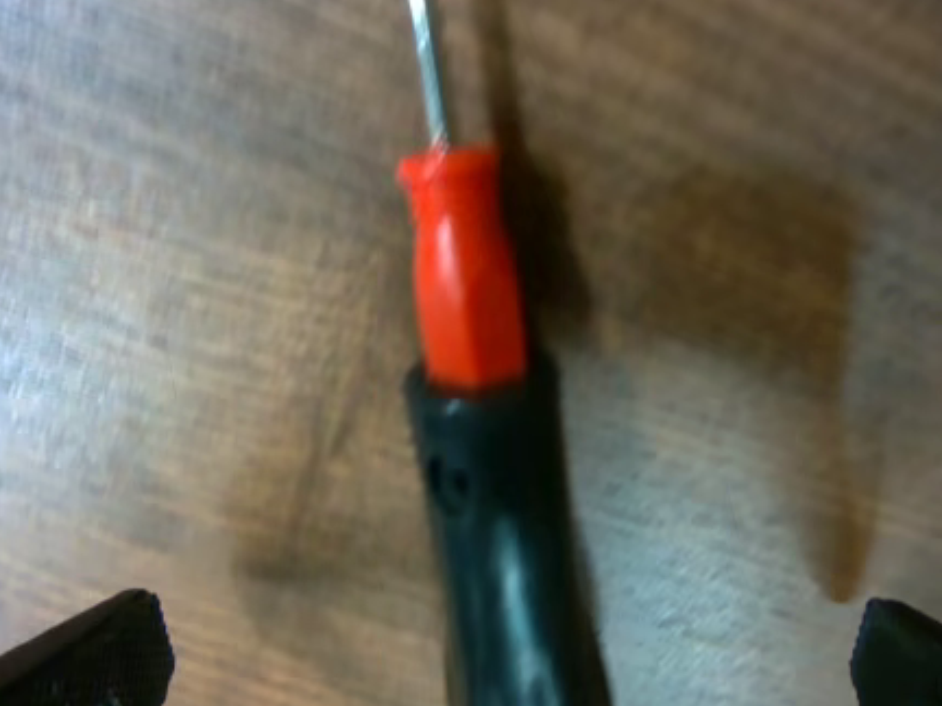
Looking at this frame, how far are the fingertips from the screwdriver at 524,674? 0.8 centimeters
